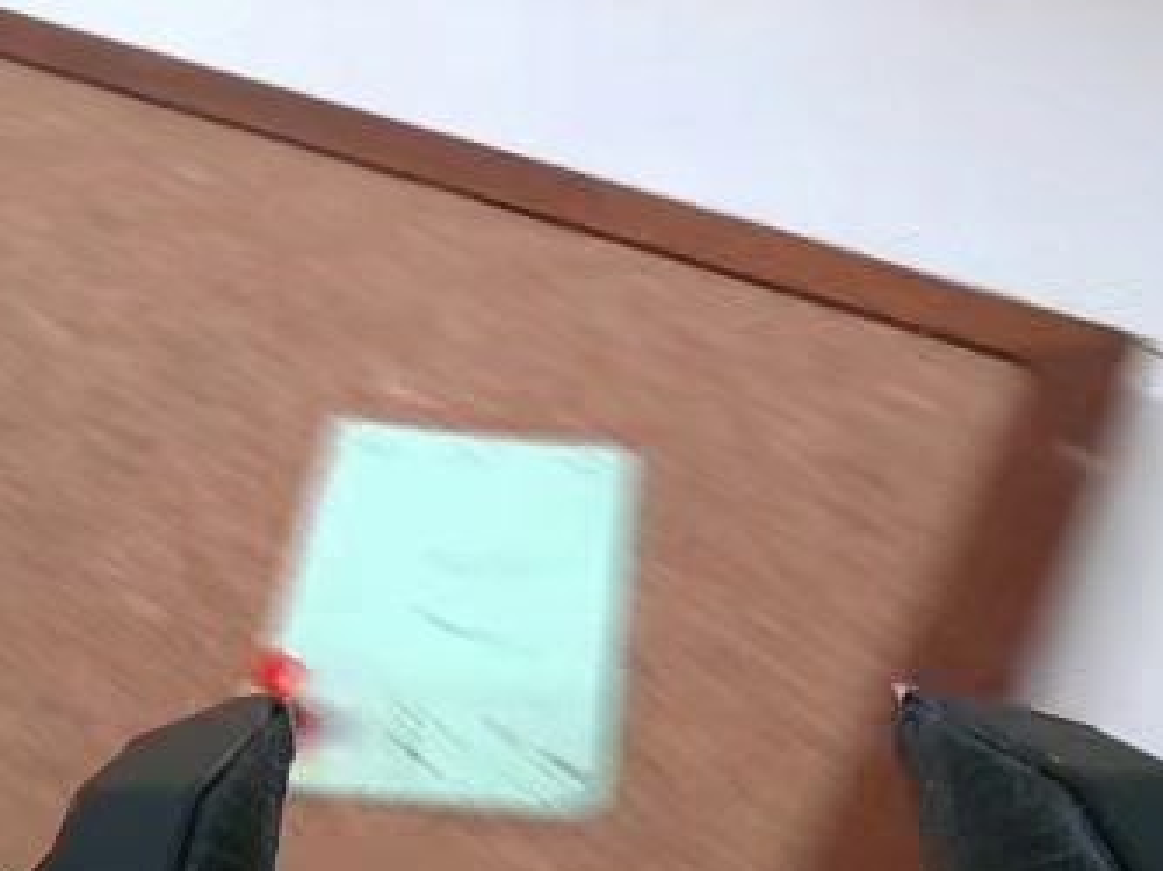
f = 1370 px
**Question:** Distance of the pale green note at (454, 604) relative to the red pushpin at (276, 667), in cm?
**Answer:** around 2.8 centimetres

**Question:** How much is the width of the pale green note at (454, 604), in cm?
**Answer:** around 5.1 centimetres

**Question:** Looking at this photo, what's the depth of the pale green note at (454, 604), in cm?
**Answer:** around 20.4 centimetres

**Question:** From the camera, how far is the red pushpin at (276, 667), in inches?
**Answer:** around 7.7 inches

